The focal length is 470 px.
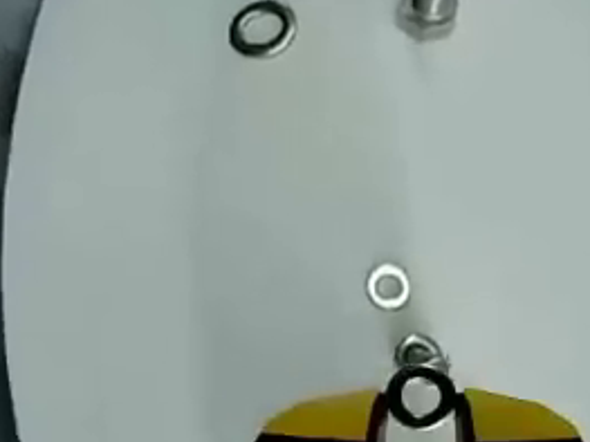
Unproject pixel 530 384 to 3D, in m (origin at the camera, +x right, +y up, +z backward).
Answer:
(0.099, -0.074, -0.180)

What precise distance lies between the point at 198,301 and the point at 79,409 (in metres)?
0.089

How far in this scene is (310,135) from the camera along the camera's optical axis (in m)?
0.219

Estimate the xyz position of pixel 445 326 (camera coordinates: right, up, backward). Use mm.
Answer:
(63, -46, -192)

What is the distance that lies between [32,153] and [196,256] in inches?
4.84

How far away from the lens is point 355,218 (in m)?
0.208

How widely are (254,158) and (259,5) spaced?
0.287 ft

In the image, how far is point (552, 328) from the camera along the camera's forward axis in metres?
0.184

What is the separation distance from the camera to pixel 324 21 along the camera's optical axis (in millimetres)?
232

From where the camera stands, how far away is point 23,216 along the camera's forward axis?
23.5cm

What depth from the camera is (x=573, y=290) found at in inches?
7.30

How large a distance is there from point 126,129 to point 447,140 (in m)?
0.162

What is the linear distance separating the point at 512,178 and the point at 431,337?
0.082 meters

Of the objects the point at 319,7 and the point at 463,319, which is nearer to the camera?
the point at 463,319

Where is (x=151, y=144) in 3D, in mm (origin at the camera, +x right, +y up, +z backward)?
(-74, 37, -230)

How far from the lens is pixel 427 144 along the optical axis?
210 mm

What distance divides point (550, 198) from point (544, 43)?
0.088m

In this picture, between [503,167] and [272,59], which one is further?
[272,59]

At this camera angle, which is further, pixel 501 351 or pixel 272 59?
pixel 272 59

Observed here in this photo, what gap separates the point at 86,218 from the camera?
0.228 meters

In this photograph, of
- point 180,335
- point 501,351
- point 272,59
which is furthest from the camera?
point 272,59

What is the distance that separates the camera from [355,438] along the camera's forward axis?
8.7cm

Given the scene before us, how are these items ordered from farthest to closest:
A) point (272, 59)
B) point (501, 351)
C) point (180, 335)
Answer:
point (272, 59) → point (180, 335) → point (501, 351)
